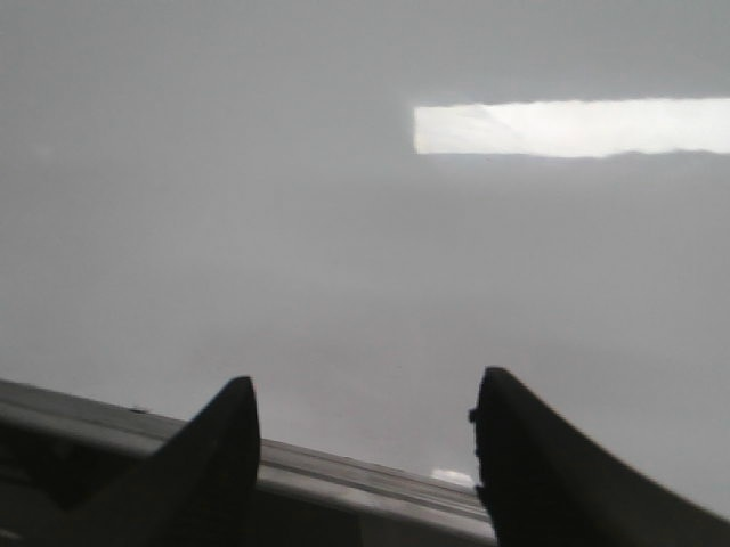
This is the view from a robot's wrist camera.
Prompt: please estimate depth for pixel <87, 127>
Response: 330 millimetres

Prompt: Tell me the distance from the viewpoint to pixel <330, 435>.
Response: 271 millimetres

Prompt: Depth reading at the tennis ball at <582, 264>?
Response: I don't see the tennis ball anywhere in the frame.

Prompt: Give the pixel coordinates of the board.
Response: <285, 228>

